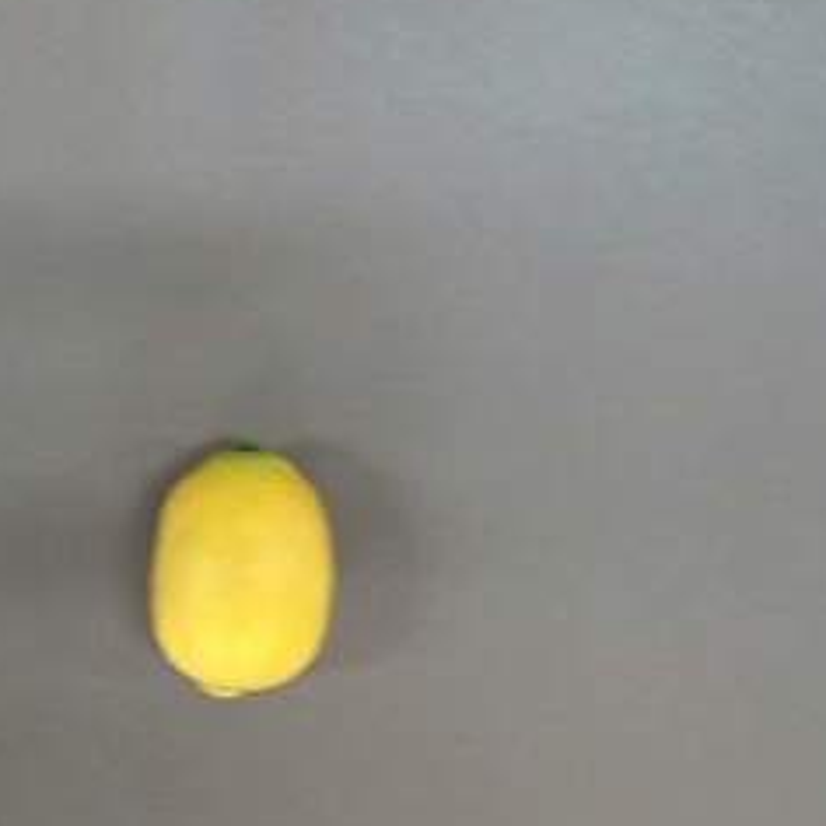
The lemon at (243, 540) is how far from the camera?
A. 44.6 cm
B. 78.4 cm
A. 44.6 cm
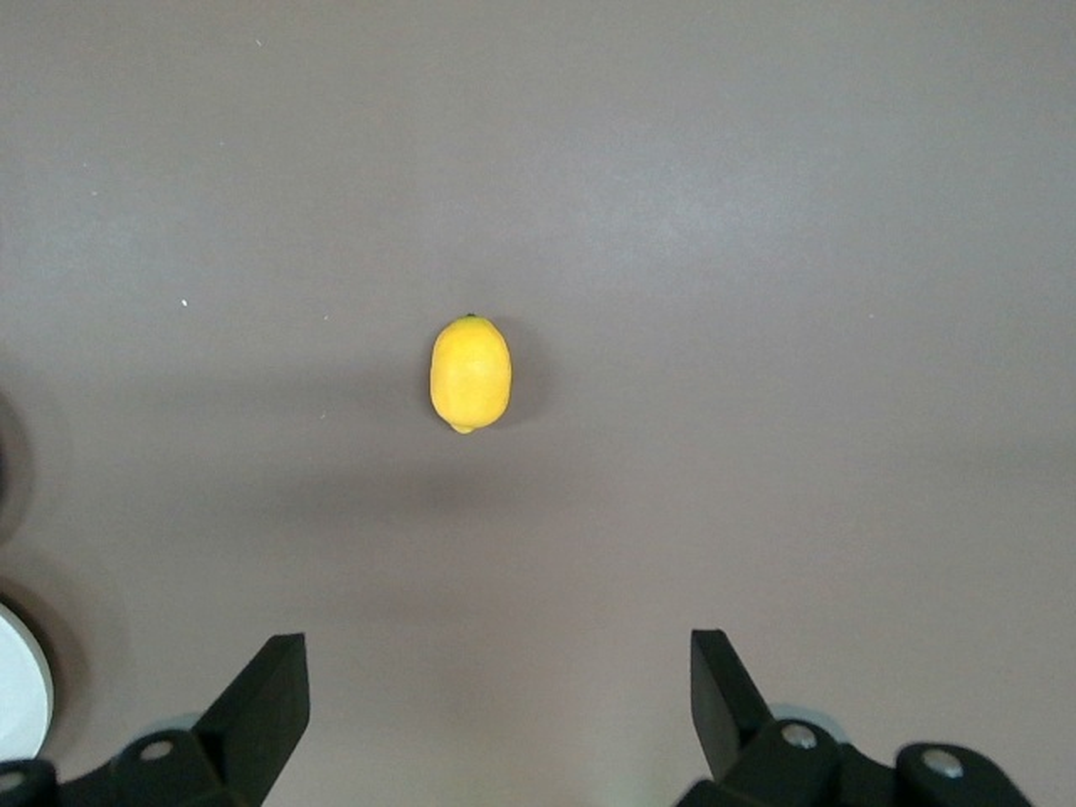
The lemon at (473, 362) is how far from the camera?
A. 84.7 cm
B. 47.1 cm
B. 47.1 cm
